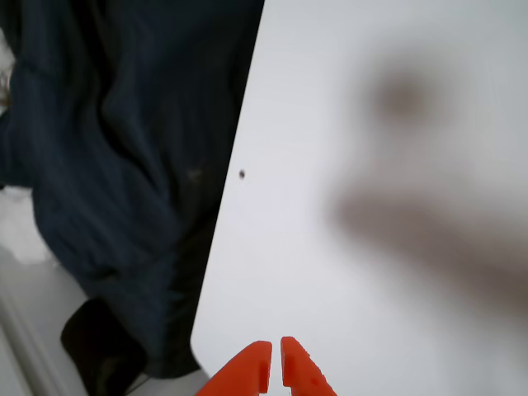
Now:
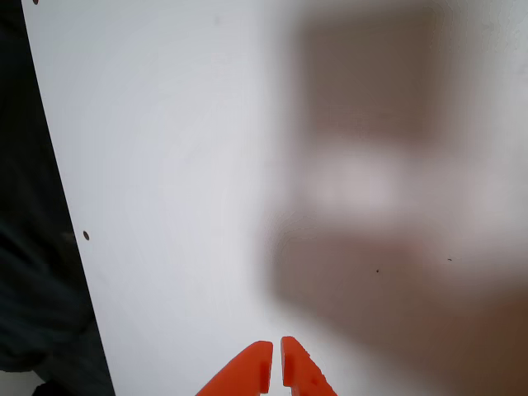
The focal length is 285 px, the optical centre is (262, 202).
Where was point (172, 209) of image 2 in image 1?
[353, 166]
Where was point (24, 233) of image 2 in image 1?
[160, 163]
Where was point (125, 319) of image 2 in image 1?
[251, 246]
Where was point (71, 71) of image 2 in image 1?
[301, 49]
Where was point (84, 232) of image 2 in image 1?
[241, 171]
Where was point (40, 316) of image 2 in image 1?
[138, 235]
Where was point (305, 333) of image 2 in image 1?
[443, 273]
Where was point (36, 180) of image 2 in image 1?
[185, 123]
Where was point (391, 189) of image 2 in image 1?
out of view
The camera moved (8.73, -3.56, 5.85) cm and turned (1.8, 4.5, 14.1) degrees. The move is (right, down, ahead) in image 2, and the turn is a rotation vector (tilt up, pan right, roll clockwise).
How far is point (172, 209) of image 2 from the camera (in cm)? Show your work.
Same point in image 1: (353, 166)
Lens distortion: small
With the camera's turn undone = (353, 166) rotated by (-1.8, -4.5, -14.1) degrees = (319, 158)
Disparity in x = 319 - 172 = 147 px
Pixels from centre = 319 - 262 = 57 px
Depth = (focal length * move right - pixels from centre * move ahead) / disparity = (285 * 8.73 - 57 * 5.85) / 147 = (2488.05 - 333.45) / 147 = 2154.6 / 147 = 14.7 cm
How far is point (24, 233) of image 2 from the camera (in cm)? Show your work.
Same point in image 1: (160, 163)
Lens distortion: small
With the camera's turn undone = (160, 163) rotated by (-1.8, -4.5, -14.1) degrees = (129, 200)
Disparity in x = 129 - 24 = 105 px
Pixels from centre = 129 - 262 = -133 px
Depth = (focal length * move right - pixels from centre * move ahead) / disparity = (285 * 8.73 - (-133) * 5.85) / 105 = (2488.05 - (-778.05)) / 105 = 3266.1 / 105 = 31.1 cm
